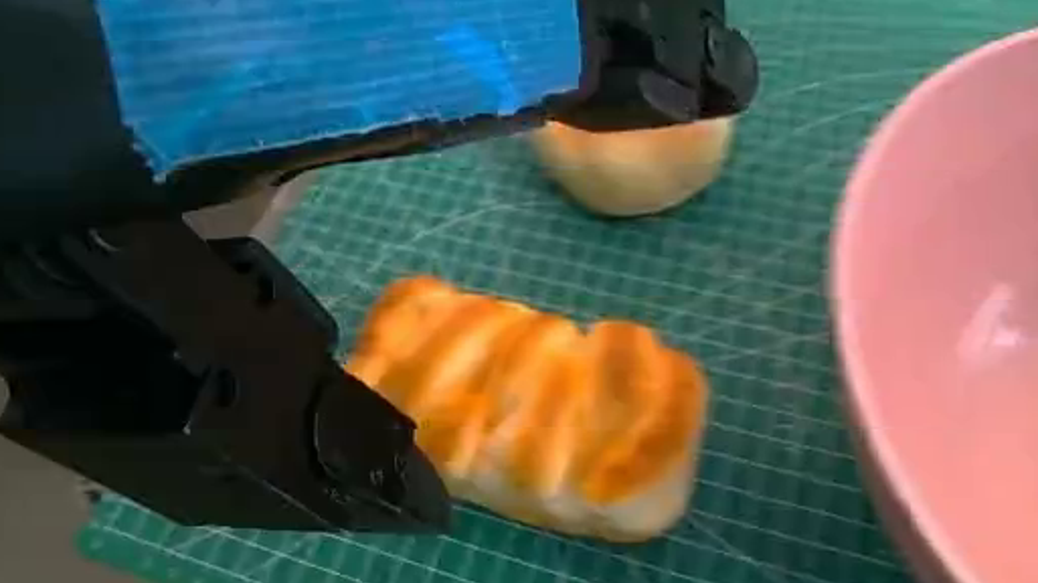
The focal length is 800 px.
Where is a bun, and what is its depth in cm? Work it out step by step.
Location: (632, 164)
Edge pixels: (544, 171), (724, 165)
Size in the image = sqrt((724 - 544)**2 + (171 - 165)**2) = 180 px
Actual size ~ 6.8 cm
Distance = focal length * actual size / size in the image = 800 * 6.8 / 180 = 30.2 cm
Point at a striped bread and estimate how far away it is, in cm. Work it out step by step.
Location: (537, 405)
Edge pixels: (499, 515), (544, 313)
Size in the image = sqrt((544 - 499)**2 + (515 - 313)**2) = 207 px
Actual size ~ 6.0 cm
Distance = focal length * actual size / size in the image = 800 * 6.0 / 207 = 23.2 cm
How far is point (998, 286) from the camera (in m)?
0.253
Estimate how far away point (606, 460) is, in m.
0.211
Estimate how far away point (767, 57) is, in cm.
35.4
